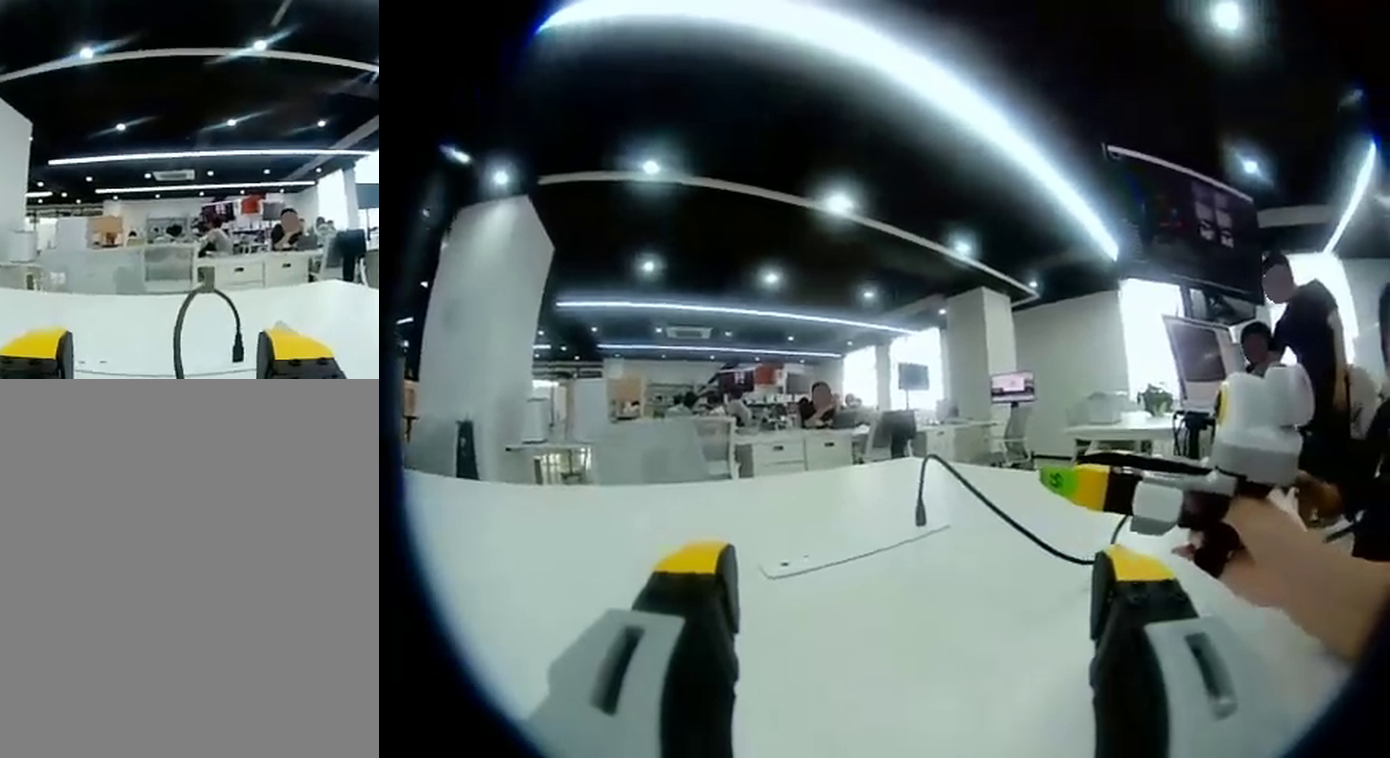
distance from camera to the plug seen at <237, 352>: 0.37 m
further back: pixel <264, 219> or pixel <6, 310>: pixel <264, 219>
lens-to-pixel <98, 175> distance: 4.99 m
